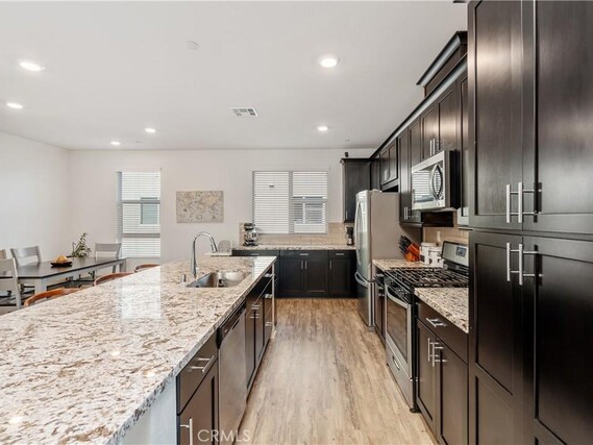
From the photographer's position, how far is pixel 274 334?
357 centimetres

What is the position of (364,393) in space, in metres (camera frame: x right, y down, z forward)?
(0.53, 1.33, 2.34)

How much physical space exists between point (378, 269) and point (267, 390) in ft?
5.43

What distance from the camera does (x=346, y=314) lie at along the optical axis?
4.32 m

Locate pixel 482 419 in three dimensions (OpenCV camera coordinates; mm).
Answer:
(783, 830, 1243)

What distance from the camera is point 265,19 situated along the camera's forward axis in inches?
79.8

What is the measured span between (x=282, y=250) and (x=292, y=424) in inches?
133

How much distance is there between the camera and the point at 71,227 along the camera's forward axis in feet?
19.9

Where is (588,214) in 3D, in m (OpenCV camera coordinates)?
(0.72, -0.02, 0.71)

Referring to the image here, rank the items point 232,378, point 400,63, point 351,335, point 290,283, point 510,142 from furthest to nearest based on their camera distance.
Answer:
point 290,283 → point 351,335 → point 400,63 → point 232,378 → point 510,142

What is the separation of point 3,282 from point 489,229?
430 centimetres

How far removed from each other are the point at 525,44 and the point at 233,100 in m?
3.00

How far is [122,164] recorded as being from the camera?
6024 millimetres

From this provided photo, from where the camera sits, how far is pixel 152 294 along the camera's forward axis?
1863 mm

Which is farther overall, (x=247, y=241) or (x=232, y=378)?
(x=247, y=241)

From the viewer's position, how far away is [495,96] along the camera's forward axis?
3.67 feet

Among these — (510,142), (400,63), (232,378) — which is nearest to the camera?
(510,142)

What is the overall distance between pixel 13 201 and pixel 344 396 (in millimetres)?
5709

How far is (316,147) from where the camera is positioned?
223 inches

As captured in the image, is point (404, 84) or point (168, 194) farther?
point (168, 194)

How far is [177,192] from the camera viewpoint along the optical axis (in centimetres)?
596

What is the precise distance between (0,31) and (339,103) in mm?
2868

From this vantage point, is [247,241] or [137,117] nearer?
[137,117]
